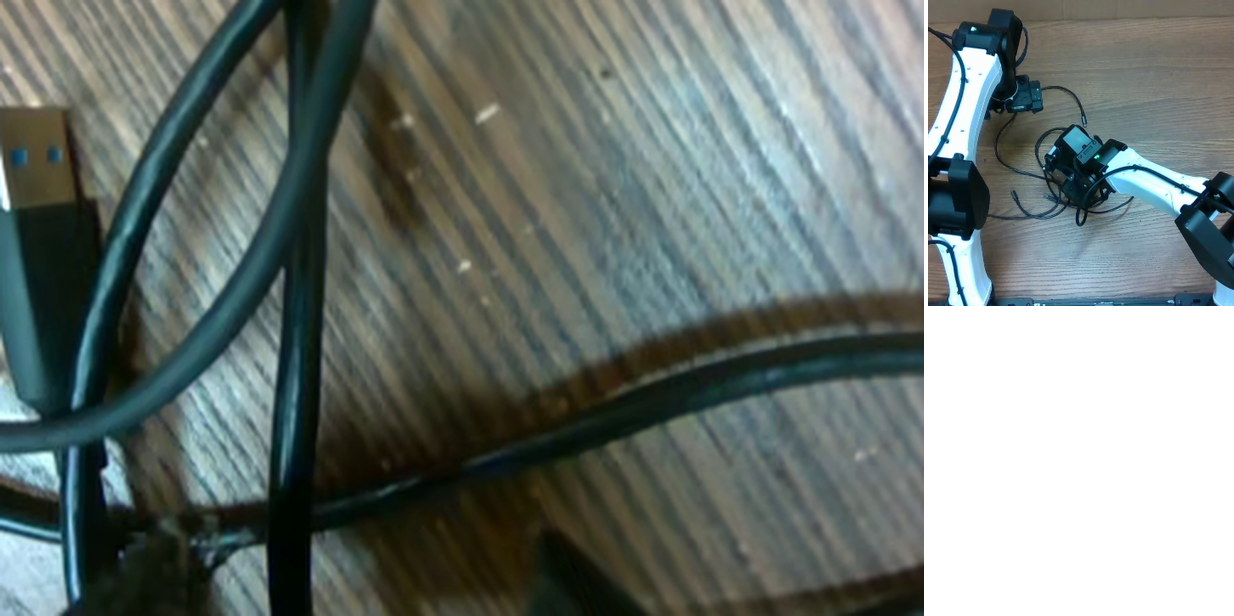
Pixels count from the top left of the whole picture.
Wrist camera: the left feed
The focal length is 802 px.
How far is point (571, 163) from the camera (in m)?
0.102
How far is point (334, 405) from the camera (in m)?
0.111
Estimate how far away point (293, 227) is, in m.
0.090
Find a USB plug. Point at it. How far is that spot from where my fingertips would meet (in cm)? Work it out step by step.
Where the fingertips would meet: at (373, 567), depth ≈ 9.5 cm
USB plug: at (33, 242), depth ≈ 10.3 cm
Ahead = object depth − fingertip depth = 10.3 − 9.5 = 0.8 cm
Right of the fingertips ≈ -4.4 cm
Down from the fingertips ≈ -3.9 cm
Straight-line distance = √(ahead² + right² + down²) = √(0.8² + (-4.4)² + (-3.9)²) = 5.9 cm
